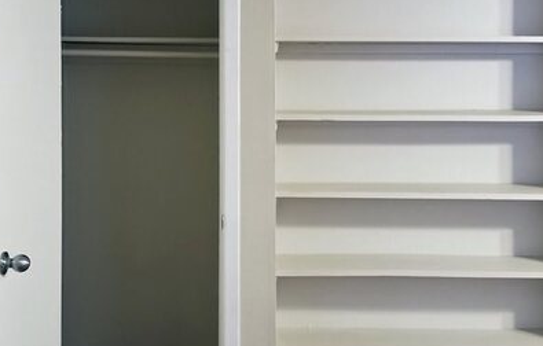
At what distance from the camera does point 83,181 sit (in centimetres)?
517

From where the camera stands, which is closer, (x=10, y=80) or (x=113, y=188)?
(x=10, y=80)

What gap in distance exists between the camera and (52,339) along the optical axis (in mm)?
3648

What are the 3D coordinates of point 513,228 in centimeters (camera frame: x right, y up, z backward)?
(99, -23, -435)

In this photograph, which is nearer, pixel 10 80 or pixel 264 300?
pixel 10 80

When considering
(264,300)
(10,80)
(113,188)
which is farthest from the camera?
(113,188)

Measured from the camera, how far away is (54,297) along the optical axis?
366 cm

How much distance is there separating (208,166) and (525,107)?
164 centimetres

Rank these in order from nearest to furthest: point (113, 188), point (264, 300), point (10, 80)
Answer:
point (10, 80), point (264, 300), point (113, 188)

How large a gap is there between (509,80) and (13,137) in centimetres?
211

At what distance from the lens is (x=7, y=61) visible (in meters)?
3.12

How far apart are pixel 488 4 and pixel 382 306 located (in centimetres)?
130

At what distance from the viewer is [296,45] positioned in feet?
13.7

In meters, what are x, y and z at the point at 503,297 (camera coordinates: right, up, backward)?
(0.95, -0.51, -4.35)

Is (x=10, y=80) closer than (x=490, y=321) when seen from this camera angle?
Yes

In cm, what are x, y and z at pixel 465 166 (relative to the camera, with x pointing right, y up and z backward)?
(79, 2, -432)

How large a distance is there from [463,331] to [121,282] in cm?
179

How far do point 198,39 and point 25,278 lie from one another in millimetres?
2063

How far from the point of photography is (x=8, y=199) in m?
3.12

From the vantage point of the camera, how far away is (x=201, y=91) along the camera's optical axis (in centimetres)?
517

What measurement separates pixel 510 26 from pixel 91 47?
2.00 meters

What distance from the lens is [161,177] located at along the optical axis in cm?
520

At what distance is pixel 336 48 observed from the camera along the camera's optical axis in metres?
4.22
